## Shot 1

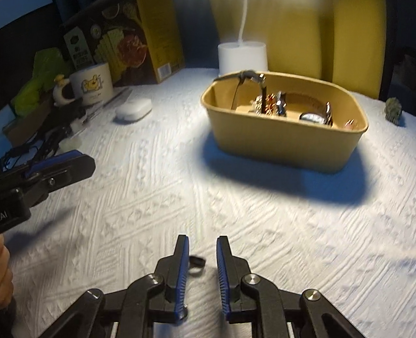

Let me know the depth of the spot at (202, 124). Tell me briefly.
Close to 0.254 meters.
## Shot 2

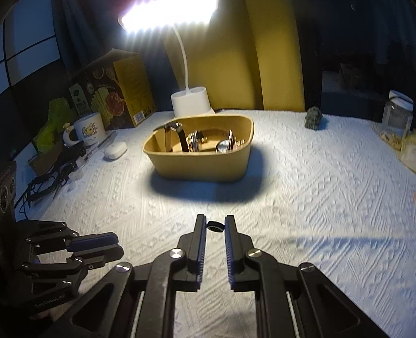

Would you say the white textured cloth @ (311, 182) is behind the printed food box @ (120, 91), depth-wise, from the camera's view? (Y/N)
N
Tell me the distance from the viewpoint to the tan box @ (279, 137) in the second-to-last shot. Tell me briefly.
That's 0.160 meters.
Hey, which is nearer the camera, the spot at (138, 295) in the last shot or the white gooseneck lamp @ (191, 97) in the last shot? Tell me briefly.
That's the spot at (138, 295) in the last shot.
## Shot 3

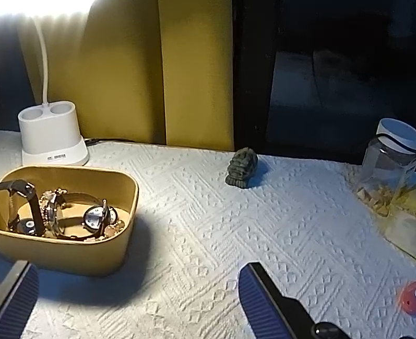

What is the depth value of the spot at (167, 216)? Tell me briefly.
Roughly 0.374 meters from the viewpoint.
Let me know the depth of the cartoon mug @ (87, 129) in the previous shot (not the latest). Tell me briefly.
Roughly 0.419 meters from the viewpoint.
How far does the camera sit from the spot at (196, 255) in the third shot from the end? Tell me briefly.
0.131 meters.
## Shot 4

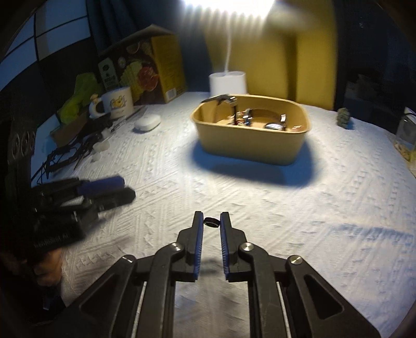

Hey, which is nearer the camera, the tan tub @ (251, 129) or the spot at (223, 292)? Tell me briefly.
The spot at (223, 292), by the look of it.
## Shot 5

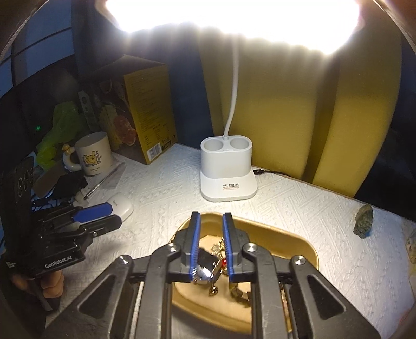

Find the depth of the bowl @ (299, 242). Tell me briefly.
Somewhere near 0.152 meters.
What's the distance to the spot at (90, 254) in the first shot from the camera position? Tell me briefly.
The camera is 0.142 meters from the spot at (90, 254) in the first shot.
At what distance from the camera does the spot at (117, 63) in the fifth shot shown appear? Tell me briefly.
0.197 meters.
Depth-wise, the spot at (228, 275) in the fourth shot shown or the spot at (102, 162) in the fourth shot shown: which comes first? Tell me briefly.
Should be the spot at (228, 275) in the fourth shot shown.
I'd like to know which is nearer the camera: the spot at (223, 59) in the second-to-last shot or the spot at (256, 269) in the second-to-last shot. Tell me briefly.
Should be the spot at (256, 269) in the second-to-last shot.
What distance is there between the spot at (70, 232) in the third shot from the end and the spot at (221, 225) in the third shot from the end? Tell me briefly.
approx 0.172 meters
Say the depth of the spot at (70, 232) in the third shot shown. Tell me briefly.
Roughly 0.328 meters.
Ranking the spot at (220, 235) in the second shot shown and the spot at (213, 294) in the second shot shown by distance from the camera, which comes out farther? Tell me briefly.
The spot at (220, 235) in the second shot shown sits farther back.
